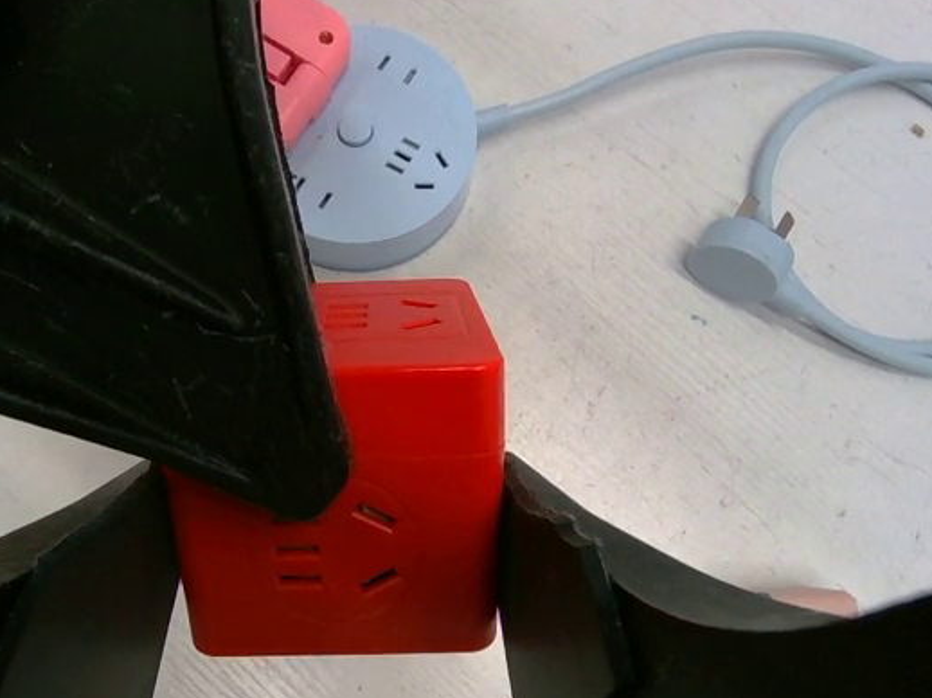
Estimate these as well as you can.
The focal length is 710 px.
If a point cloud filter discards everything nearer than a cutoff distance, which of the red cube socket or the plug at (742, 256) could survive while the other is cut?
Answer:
the plug
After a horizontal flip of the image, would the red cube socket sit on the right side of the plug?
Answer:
yes
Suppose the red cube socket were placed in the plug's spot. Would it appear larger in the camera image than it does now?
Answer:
no
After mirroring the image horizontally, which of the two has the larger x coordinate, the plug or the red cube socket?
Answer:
the red cube socket
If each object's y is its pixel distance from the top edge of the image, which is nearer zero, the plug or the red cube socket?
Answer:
the plug
